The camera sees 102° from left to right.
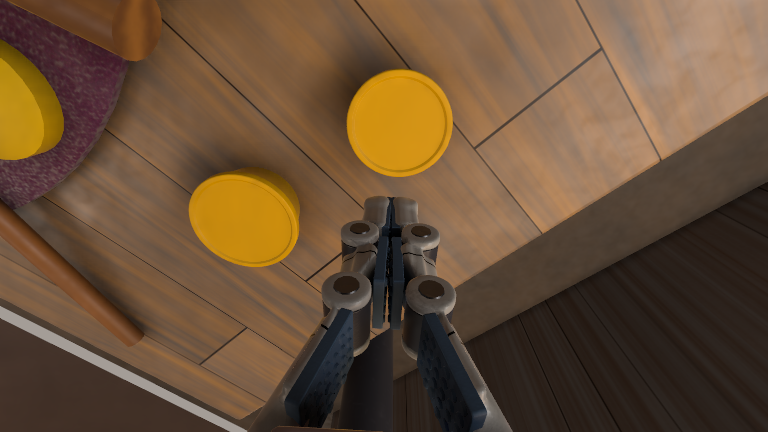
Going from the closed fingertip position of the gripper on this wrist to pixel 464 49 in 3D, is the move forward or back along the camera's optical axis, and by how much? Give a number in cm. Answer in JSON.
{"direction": "forward", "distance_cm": 15.0}

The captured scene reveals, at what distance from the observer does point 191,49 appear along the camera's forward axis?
297 millimetres

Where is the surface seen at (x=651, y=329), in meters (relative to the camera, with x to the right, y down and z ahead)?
(0.912, 0.387, 1.064)

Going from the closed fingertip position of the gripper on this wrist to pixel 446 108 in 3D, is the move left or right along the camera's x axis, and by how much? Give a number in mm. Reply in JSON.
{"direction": "right", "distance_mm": 51}

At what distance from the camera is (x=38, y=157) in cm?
33.5

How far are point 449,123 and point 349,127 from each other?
0.088 meters

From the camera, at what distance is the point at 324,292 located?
0.297 feet

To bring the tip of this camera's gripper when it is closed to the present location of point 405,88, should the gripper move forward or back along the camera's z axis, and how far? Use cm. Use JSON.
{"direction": "forward", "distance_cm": 12.3}

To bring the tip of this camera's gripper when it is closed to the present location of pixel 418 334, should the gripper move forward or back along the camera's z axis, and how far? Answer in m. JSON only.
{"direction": "back", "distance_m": 0.047}

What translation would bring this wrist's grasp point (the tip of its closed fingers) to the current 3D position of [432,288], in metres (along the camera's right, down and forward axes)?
(0.012, 0.013, -0.047)

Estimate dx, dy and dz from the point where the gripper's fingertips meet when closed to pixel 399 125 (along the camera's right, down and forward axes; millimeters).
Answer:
(11, -89, 138)

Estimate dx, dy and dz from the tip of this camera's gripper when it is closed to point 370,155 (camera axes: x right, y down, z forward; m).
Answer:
(-0.015, -0.065, 0.152)

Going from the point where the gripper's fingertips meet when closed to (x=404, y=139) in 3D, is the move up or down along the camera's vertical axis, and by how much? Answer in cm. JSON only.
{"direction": "up", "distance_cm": 7.8}

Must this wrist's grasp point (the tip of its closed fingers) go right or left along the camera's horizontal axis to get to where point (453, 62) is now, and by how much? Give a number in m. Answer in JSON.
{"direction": "right", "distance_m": 0.063}

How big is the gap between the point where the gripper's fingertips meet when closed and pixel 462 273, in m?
0.304

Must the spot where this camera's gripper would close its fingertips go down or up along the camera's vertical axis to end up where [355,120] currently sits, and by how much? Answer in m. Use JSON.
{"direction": "up", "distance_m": 0.093}

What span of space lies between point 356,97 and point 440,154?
0.296 ft

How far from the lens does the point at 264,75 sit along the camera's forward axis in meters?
0.306

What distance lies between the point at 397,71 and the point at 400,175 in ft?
0.298

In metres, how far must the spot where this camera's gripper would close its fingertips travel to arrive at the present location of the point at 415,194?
0.228
